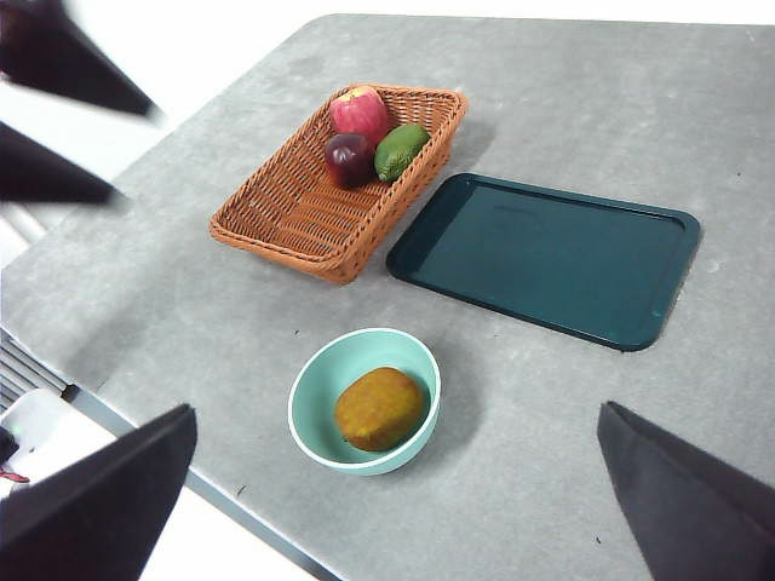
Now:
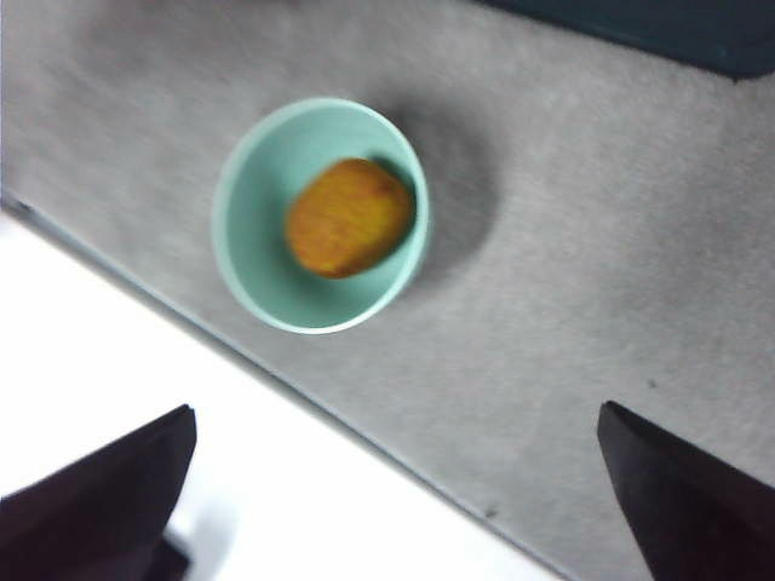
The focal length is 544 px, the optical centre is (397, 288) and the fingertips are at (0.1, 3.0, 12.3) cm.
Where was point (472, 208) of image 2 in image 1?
[464, 415]
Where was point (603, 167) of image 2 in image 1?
[549, 394]
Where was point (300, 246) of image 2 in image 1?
[346, 416]
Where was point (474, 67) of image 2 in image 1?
[466, 334]
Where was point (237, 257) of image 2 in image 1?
[297, 421]
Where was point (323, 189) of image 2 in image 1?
[368, 380]
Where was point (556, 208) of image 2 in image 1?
[521, 417]
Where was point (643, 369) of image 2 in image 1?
[590, 530]
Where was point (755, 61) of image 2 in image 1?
[632, 340]
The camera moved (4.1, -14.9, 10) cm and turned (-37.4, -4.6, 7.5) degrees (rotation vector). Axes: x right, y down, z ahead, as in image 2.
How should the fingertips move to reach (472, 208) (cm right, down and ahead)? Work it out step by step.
Match in image 1: (464, 415)
Lens distortion: small
With the camera's turn undone = (464, 415) rotated by (37.4, 4.6, -7.5) degrees = (509, 28)
Shift in y = 28 - 208 = -180 px
Pixels from centre = 28 - 288 = -260 px
Depth = (focal length * move down - pixels from centre * move ahead) / shift = (544 * (-14.9) - (-260) * 10) / (-180) = (-8105.6 - (-2600)) / (-180) = -5505.6 / (-180) = 30.6 cm
Right of the camera = (x - centre x) * depth / focal length = (472 - 397) * 30.6 / 544 = 4.2 cm
Down from the camera = (y - centre y) * depth / focal length = (208 - 288) * 30.6 / 544 = -4.5 cm
Offset = (right, down, depth) - fingertips = (4.2, -4.5, 30.6) - (0.1, 3.0, 12.3) = (4.1, -7.5, 18.3) cm
If I closed now, would that point be between the fingertips? no
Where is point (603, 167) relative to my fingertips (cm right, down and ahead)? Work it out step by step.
Match in image 1: (549, 394)
Lens distortion: small
With the camera's turn undone = (549, 394) rotated by (37.4, 4.6, -7.5) degrees = (607, -12)
Shift in y = -12 - 167 = -179 px
Pixels from centre = -12 - 288 = -300 px
Depth = (focal length * move down - pixels from centre * move ahead) / shift = (544 * (-14.9) - (-300) * 10) / (-179) = (-8105.6 - (-3000)) / (-179) = -5105.6 / (-179) = 28.5 cm
Right of the camera = (x - centre x) * depth / focal length = (603 - 397) * 28.5 / 544 = 10.8 cm
Down from the camera = (y - centre y) * depth / focal length = (167 - 288) * 28.5 / 544 = -6.3 cm
Offset = (right, down, depth) - fingertips = (10.8, -6.3, 28.5) - (0.1, 3.0, 12.3) = (10.7, -9.3, 16.2) cm
If I closed now, would that point be between the fingertips? no
